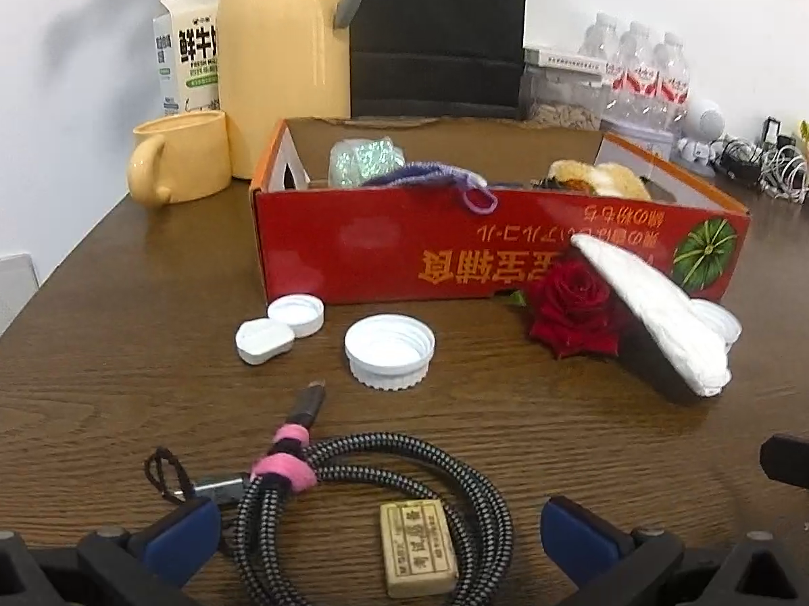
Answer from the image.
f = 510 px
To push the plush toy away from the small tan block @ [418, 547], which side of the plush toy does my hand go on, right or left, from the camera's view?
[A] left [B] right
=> A
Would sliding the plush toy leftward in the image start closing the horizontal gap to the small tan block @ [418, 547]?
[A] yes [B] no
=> A
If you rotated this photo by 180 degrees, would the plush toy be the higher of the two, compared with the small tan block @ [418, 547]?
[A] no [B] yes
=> A
